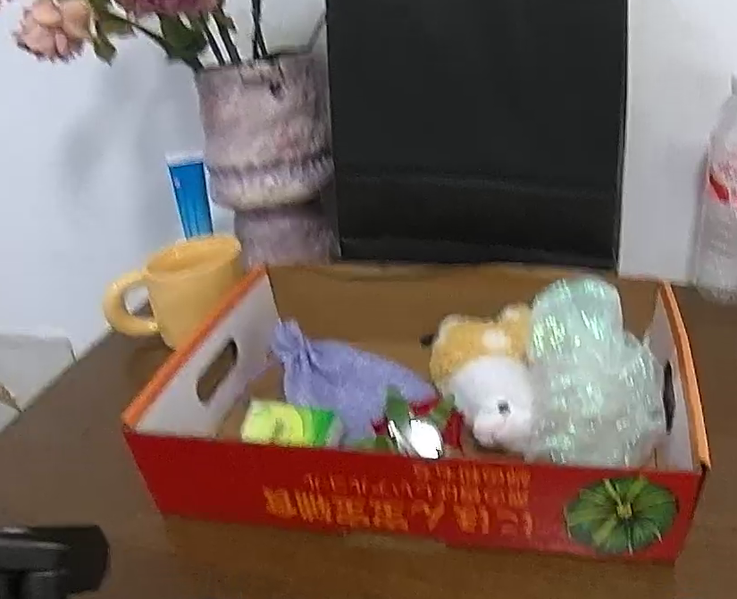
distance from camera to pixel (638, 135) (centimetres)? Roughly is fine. From the lens, pixel (638, 135) is about 61 cm away.
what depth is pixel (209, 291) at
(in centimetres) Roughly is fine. Pixel (209, 291) sits 59 cm from the camera.
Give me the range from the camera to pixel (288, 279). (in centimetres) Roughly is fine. Along the camera's viewing axis, pixel (288, 279) is 57 cm out.
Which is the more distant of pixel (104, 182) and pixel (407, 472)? Of pixel (104, 182) and pixel (407, 472), the one with the larger depth is pixel (104, 182).
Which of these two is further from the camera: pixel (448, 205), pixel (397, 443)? Of the two, pixel (448, 205) and pixel (397, 443), the farther is pixel (448, 205).
